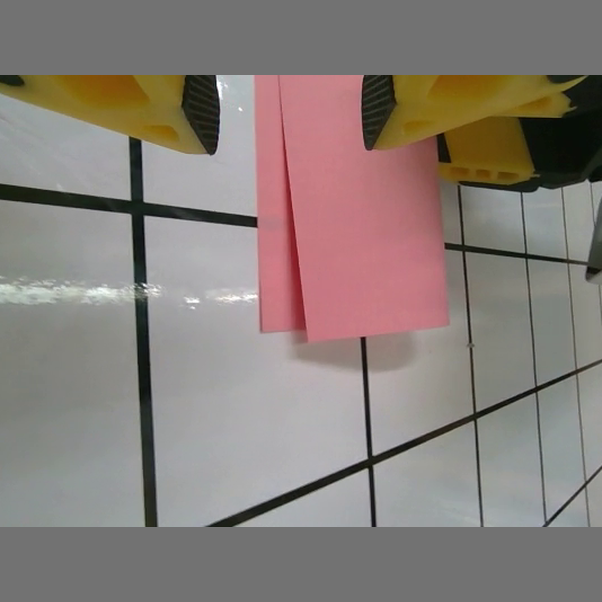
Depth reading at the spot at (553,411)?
35.2 centimetres.
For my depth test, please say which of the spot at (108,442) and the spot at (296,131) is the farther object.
The spot at (296,131).
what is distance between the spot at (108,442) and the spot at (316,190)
11.6 centimetres.
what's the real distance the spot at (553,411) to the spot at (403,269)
24.4 centimetres.
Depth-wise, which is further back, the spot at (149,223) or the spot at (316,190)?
The spot at (316,190).
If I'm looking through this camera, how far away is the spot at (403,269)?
19.4 centimetres.
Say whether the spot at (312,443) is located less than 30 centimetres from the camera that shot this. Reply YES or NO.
YES.
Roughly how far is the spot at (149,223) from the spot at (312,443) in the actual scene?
10.1 centimetres.
